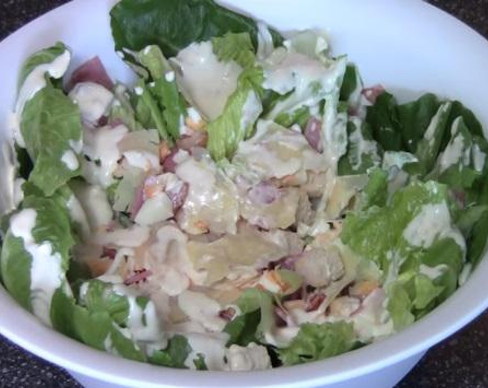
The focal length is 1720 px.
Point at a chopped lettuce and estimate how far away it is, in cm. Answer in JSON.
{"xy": [411, 245], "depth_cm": 85.2}
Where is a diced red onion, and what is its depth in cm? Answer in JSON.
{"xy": [91, 75], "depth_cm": 95.8}
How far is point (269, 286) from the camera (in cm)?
85.0
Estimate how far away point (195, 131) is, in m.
0.934
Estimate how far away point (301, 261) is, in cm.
86.8
